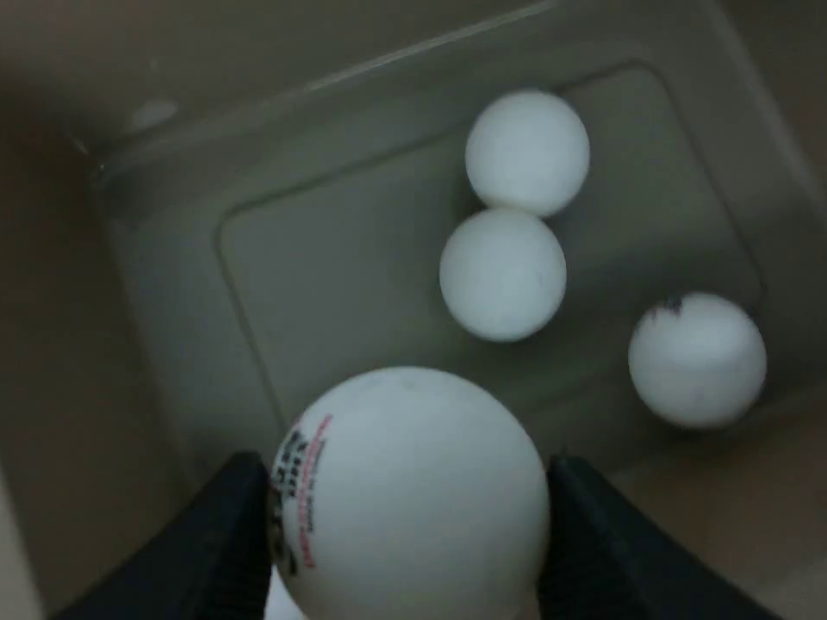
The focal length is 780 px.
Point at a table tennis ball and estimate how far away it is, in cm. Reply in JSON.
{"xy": [407, 532], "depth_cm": 9.7}
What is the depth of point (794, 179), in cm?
29.0
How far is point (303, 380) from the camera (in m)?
0.263
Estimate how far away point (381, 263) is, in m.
0.273
